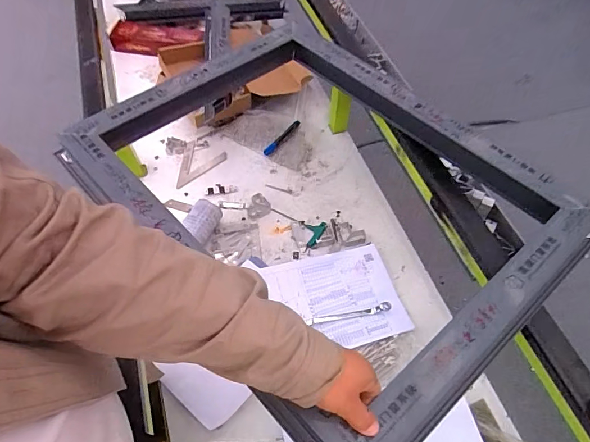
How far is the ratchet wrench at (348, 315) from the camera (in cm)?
77.3
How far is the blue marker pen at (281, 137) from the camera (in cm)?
102.7
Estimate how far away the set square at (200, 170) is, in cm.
99.9
